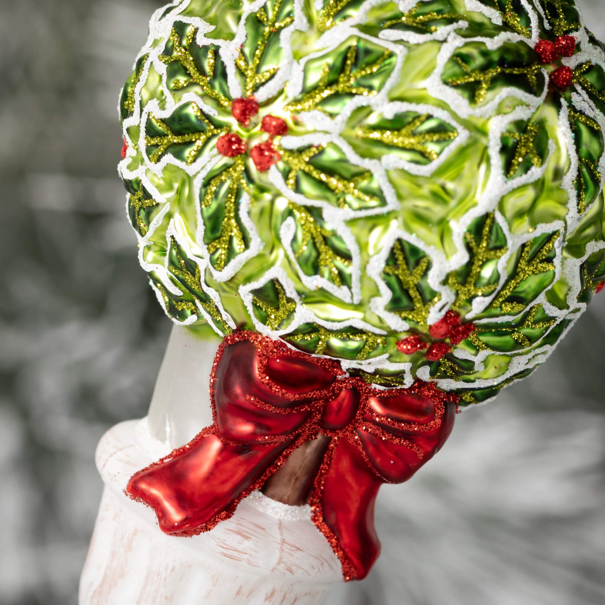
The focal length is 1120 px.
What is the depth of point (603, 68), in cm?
13.8
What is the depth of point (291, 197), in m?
0.127
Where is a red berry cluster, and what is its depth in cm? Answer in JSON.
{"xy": [438, 334], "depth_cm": 13.2}
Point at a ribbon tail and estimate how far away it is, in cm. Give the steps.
Pixel: (201, 482)
Edges: (145, 504), (287, 444)
Span in pixels = √((287 - 145)² + (504 - 444)²) = 154 px
Real span ≈ 2.1 cm
Depth = focal length × real span / span in pixels = 1120 × 2.1 / 154 = 15.3 cm
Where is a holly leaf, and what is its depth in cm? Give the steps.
Pixel: (224, 210)
Edges: (221, 270), (226, 158)
Span in pixels = √((226 - 221)² + (270 - 158)²) = 112 px
Real span ≈ 1.3 cm
Depth = focal length × real span / span in pixels = 1120 × 1.3 / 112 = 13.0 cm
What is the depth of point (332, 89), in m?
0.126
